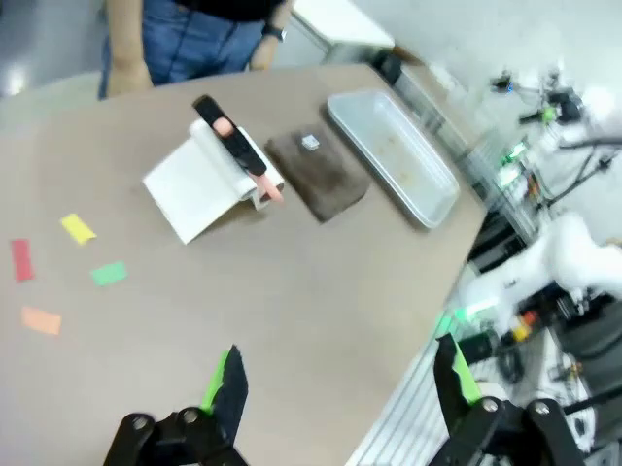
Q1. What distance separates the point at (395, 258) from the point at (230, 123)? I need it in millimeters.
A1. 400

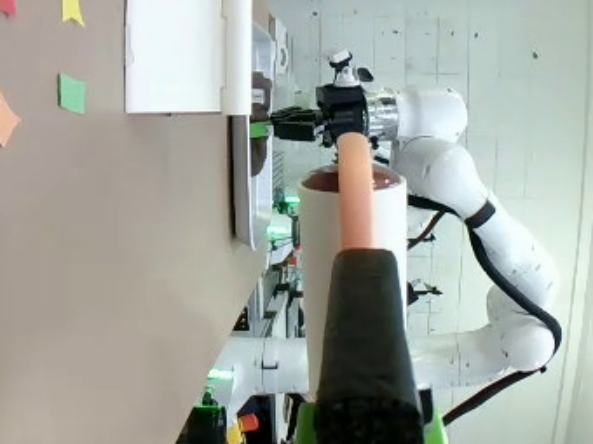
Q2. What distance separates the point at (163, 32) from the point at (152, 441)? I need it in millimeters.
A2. 358

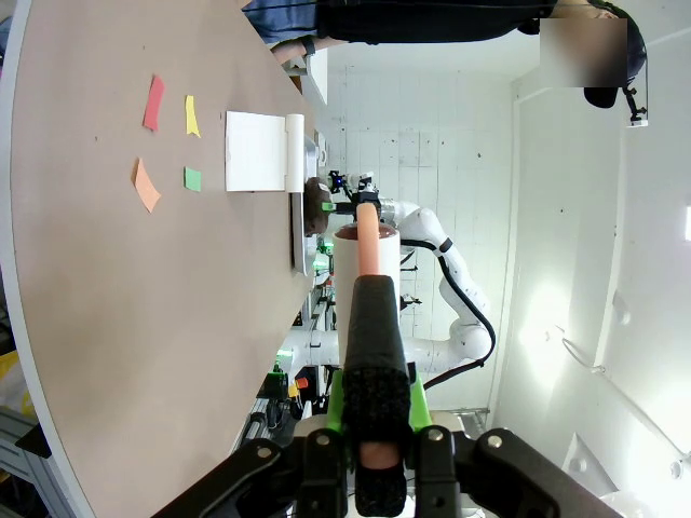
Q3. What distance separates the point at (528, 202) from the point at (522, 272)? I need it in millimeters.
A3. 702

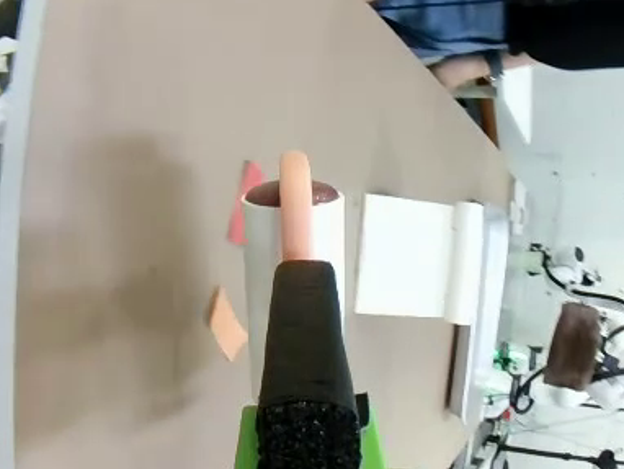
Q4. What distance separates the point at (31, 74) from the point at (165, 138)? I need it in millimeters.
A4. 82

